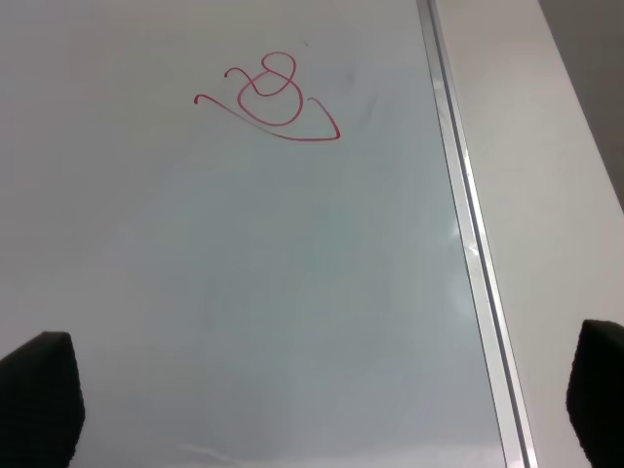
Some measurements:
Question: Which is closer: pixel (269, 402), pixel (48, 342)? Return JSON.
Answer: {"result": "pixel (48, 342)"}

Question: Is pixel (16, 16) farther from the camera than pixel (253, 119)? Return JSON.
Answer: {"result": true}

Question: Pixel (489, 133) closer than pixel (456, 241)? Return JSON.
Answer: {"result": false}

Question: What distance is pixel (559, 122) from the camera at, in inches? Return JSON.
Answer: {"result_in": 22.8}

